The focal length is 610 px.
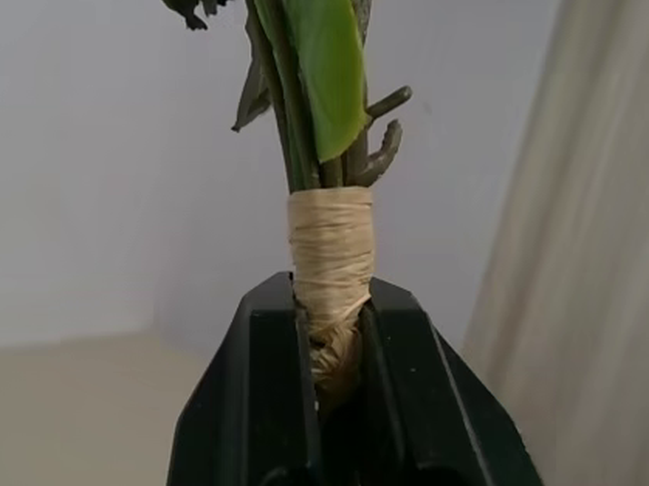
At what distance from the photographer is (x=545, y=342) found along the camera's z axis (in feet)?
4.037

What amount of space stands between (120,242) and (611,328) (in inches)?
35.41

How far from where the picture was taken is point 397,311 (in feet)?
0.265

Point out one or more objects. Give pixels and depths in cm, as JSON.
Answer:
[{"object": "pale curtain", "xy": [631, 184], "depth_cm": 118.8}]

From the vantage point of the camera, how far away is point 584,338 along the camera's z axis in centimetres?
119.7

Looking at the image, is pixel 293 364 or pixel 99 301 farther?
pixel 99 301

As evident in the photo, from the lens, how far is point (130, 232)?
2.560 ft

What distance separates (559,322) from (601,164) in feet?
1.018

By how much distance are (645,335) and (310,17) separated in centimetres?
122.4

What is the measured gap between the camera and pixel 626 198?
3.902ft

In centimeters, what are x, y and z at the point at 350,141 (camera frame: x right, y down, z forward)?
(0.3, -1.3, 8.0)

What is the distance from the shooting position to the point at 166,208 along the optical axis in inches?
32.58

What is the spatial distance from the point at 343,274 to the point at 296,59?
3.0 centimetres

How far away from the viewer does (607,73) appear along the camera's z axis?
4.033ft

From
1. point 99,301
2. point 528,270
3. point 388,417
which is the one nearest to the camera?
point 388,417

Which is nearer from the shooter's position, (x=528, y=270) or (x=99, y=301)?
(x=99, y=301)

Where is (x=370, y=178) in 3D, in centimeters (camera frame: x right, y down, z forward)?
(0.6, -0.9, 8.3)

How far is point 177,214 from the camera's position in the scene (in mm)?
850
